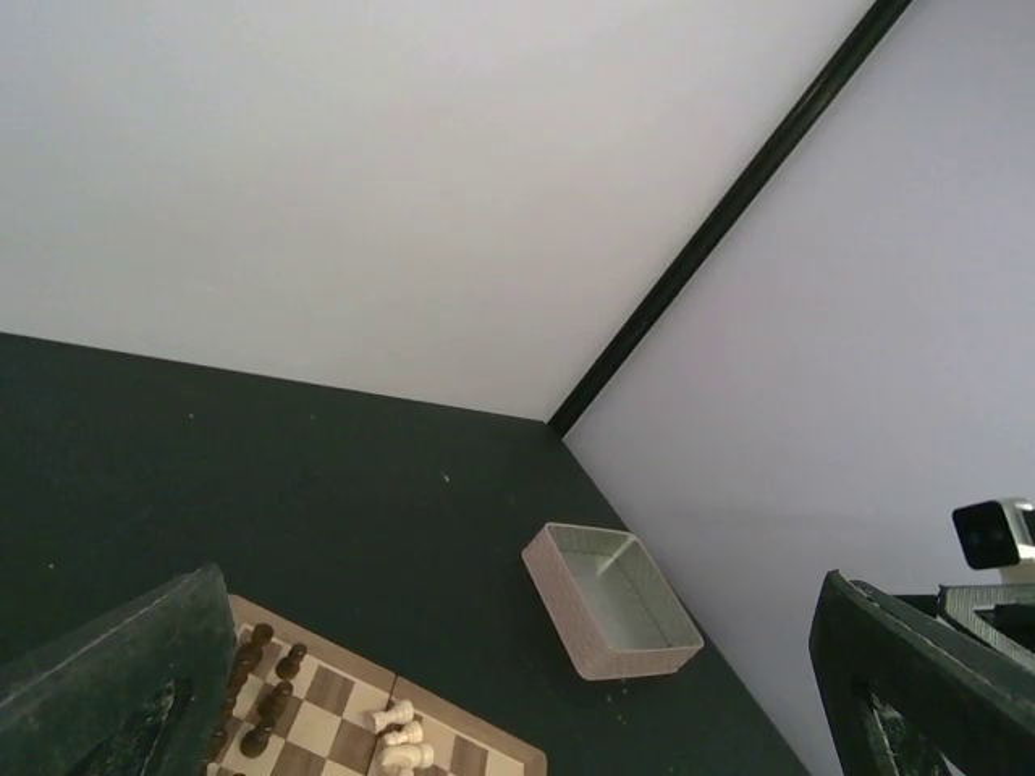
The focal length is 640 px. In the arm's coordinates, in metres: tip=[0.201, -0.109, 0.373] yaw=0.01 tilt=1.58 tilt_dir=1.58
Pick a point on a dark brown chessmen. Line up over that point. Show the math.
Dark brown chessmen: at (270, 707)
Spot straight below the gripper: below the image
Error right in the image ≈ 0.020 m
Error up in the image ≈ 0.211 m
Image right, in the arm's axes = (cos(yaw), sin(yaw)) = (cos(0.01), sin(0.01)) = (1.000, 0.010)
Image up, in the arm's axes = (-sin(yaw), cos(yaw)) = (-0.010, 1.000)
Move = error right · image right + error up · image up = 0.020 · (1.000, 0.010) + 0.211 · (-0.010, 1.000) = (0.018, 0.211) m
Goal = tip + move = (0.201, -0.109) + (0.018, 0.211) = (0.219, 0.102) m
Distance to move = √(0.018² + 0.211²) = 0.212 m
Already lined up (within 0.02 m)? 0.212 ≥ 0.02, so no
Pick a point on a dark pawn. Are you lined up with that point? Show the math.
Dark pawn: at (288, 663)
Spot straight below the gripper: below the image
Error right in the image ≈ 0.019 m
Error up in the image ≈ 0.243 m
Image right, in the arm's axes = (cos(yaw), sin(yaw)) = (cos(0.01), sin(0.01)) = (1.000, 0.010)
Image up, in the arm's axes = (-sin(yaw), cos(yaw)) = (-0.010, 1.000)
Move = error right · image right + error up · image up = 0.019 · (1.000, 0.010) + 0.243 · (-0.010, 1.000) = (0.017, 0.243) m
Goal = tip + move = (0.201, -0.109) + (0.017, 0.243) = (0.218, 0.134) m
Distance to move = √(0.017² + 0.243²) = 0.244 m
Lined up (within 0.02 m)? 0.244 ≥ 0.02, so no
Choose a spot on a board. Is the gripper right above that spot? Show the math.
Board: at (321, 736)
Spot straight below the gripper: below the image
Error right in the image ≈ 0.059 m
Error up in the image ≈ 0.209 m
Image right, in the arm's axes = (cos(yaw), sin(yaw)) = (cos(0.01), sin(0.01)) = (1.000, 0.010)
Image up, in the arm's axes = (-sin(yaw), cos(yaw)) = (-0.010, 1.000)
Move = error right · image right + error up · image up = 0.059 · (1.000, 0.010) + 0.209 · (-0.010, 1.000) = (0.057, 0.210) m
Goal = tip + move = (0.201, -0.109) + (0.057, 0.210) = (0.258, 0.101) m
Distance to move = √(0.057² + 0.210²) = 0.218 m
Lined up (within 0.02 m)? 0.218 ≥ 0.02, so no
